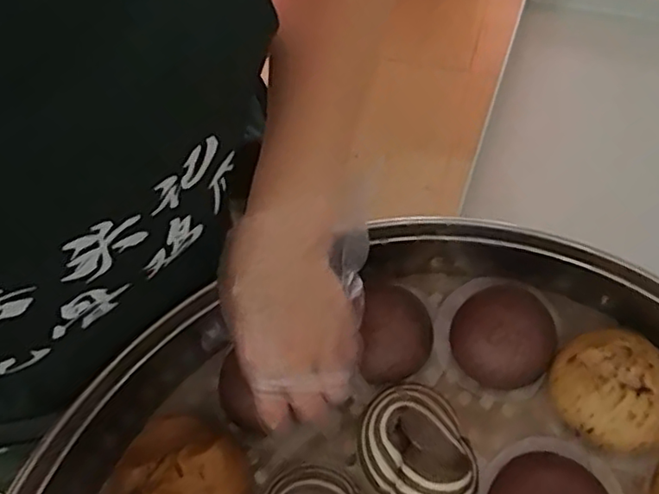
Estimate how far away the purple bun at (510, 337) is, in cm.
44.8
